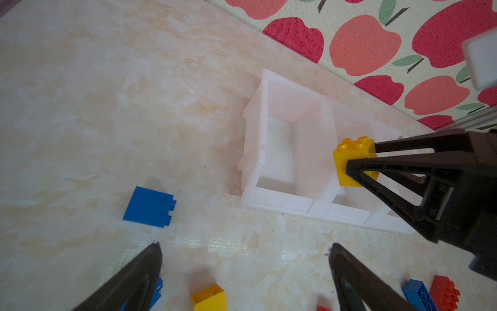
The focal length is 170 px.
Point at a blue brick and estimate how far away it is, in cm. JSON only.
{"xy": [147, 207], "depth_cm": 17.8}
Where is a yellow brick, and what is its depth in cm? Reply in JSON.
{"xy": [343, 168], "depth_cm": 19.0}
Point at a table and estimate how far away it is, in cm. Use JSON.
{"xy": [107, 94], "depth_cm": 23.3}
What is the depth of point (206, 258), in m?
0.21
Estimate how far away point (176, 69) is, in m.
0.29
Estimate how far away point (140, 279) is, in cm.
7.6
